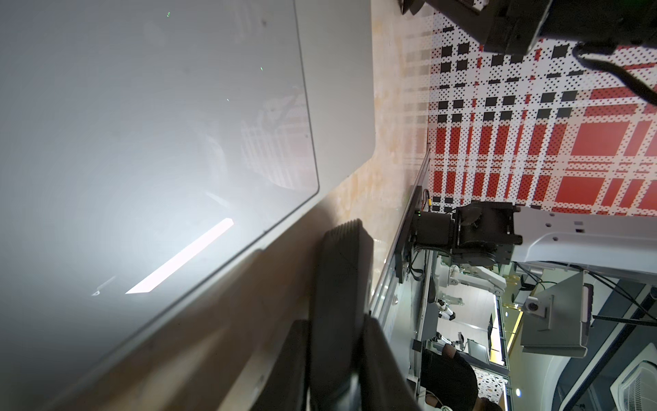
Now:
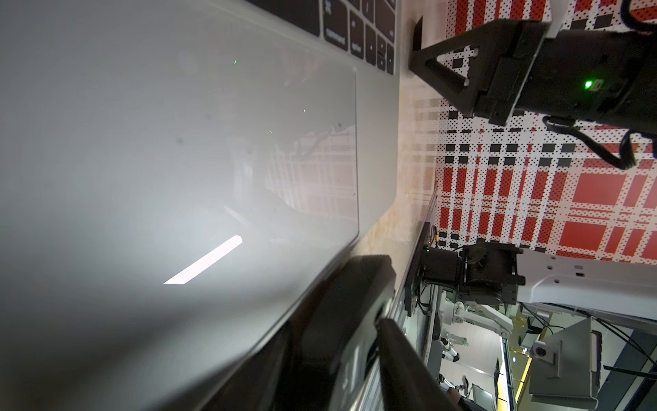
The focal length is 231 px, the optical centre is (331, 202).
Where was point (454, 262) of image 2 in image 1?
[447, 225]
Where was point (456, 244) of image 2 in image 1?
[450, 207]
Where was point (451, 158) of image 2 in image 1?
[444, 117]
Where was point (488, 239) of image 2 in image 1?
[482, 200]
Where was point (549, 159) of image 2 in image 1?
[548, 110]
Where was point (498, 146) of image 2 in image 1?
[494, 99]
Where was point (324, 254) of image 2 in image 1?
[261, 216]
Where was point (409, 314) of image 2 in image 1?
[400, 281]
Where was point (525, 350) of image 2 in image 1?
[517, 306]
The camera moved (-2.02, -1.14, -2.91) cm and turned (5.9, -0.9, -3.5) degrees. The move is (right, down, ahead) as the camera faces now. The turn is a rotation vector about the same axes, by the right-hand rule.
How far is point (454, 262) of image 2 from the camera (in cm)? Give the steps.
Same point in image 1: (447, 225)
Lens distortion: small
With the camera's turn undone = (447, 225) rotated by (-5.9, 0.9, 3.5) degrees = (451, 257)
Shift in y = 257 - 262 = -5 px, too small to triangulate
Estimated depth ~ 39.6 cm
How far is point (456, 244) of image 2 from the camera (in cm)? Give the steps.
Same point in image 1: (450, 207)
Lens distortion: small
With the camera's turn undone = (450, 207) rotated by (-5.9, 0.9, 3.5) degrees = (454, 239)
Shift in y = 239 - 244 = -5 px, too small to triangulate
Estimated depth ~ 70.9 cm
